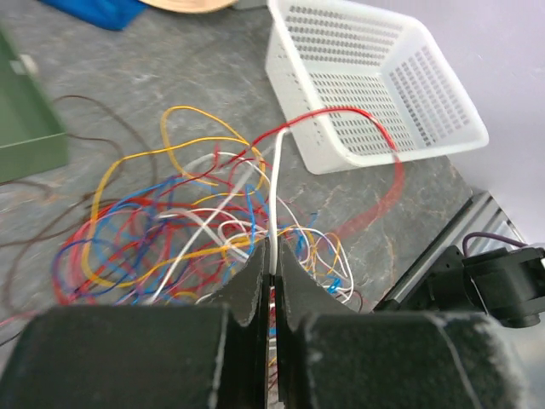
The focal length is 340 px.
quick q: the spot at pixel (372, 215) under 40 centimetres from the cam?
no
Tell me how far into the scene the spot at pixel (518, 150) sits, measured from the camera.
approximately 60.7 centimetres
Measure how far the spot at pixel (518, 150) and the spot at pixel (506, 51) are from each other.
approximately 17.5 centimetres
